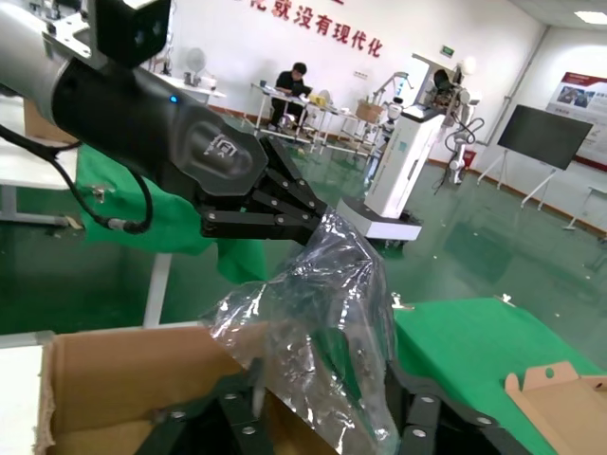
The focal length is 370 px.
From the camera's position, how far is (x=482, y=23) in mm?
7282

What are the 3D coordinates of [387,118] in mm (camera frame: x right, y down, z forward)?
(1384, -1874, 6267)

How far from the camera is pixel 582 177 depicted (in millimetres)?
6663

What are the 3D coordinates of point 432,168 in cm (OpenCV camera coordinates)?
(260.6, -127.0, 764.4)

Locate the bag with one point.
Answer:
(314, 323)

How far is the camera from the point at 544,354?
1.048 metres

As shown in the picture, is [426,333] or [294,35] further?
[294,35]

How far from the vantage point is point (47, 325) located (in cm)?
152.7

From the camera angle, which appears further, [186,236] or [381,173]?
[381,173]

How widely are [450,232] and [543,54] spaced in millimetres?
5503

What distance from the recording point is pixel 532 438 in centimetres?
74.2

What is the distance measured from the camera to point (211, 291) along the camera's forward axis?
201.9 cm

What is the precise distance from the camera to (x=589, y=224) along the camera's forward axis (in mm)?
6587

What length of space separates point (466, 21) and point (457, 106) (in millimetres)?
5609

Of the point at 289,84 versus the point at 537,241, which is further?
the point at 289,84

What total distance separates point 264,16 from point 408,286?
5089 millimetres

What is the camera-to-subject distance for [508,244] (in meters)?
4.656

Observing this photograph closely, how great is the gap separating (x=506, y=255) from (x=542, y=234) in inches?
77.56
